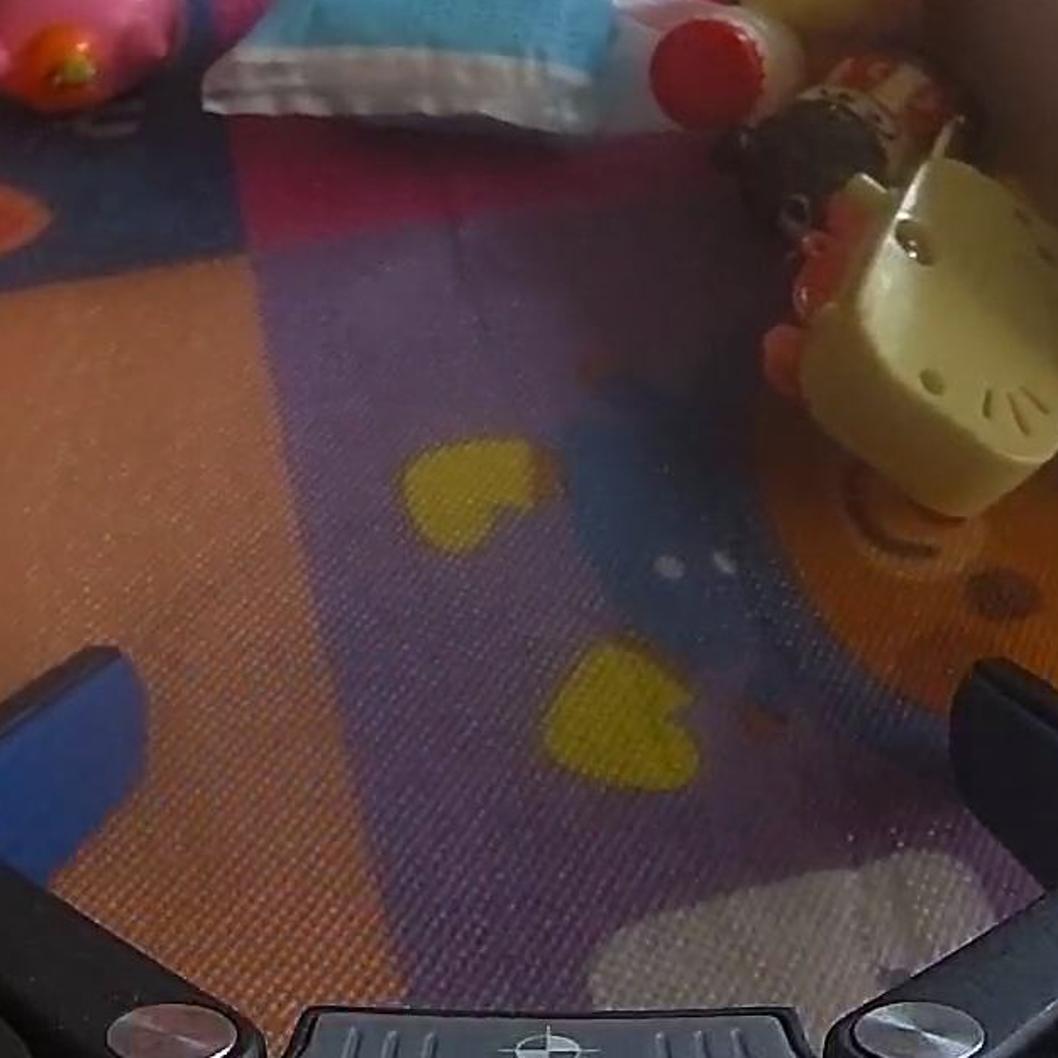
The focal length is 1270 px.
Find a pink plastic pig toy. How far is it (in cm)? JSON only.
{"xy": [82, 19], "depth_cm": 24.9}
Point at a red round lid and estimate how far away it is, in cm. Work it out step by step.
Pixel: (711, 71)
Edges: (653, 97), (763, 53)
Size in pixels = √((763 - 653)² + (97 - 53)²) = 118 px
Real size ≈ 2.3 cm
Depth = focal length · real size / size in pixels = 1270 · 2.3 / 118 = 24.8 cm
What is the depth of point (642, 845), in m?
0.143
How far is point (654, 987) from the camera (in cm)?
12.9
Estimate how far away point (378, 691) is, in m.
0.160
